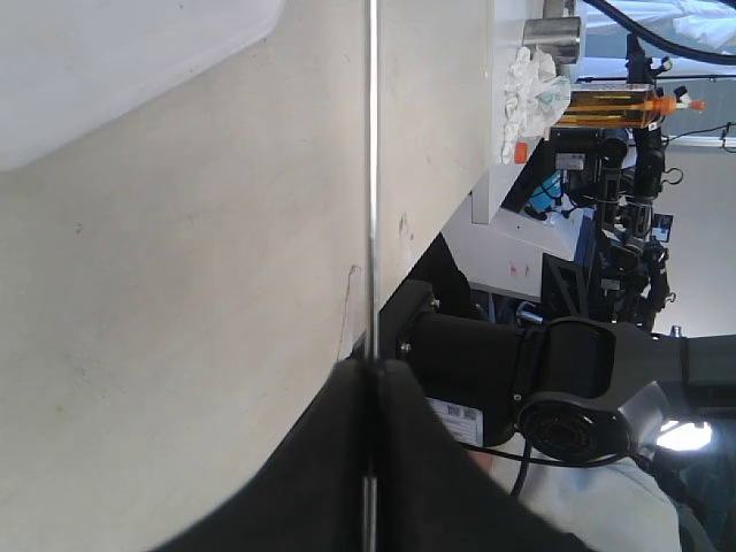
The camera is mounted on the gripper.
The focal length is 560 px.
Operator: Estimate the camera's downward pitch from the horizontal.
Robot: about 23 degrees
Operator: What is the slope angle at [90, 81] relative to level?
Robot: about 11 degrees
